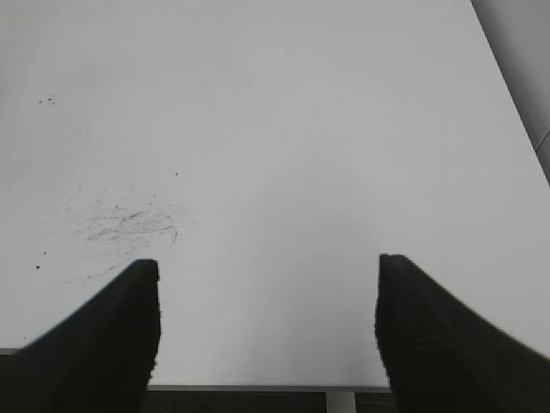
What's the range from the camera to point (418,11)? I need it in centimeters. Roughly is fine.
about 60 centimetres
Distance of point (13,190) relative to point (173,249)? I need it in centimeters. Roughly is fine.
about 16 centimetres
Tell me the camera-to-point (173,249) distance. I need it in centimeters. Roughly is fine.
about 39 centimetres
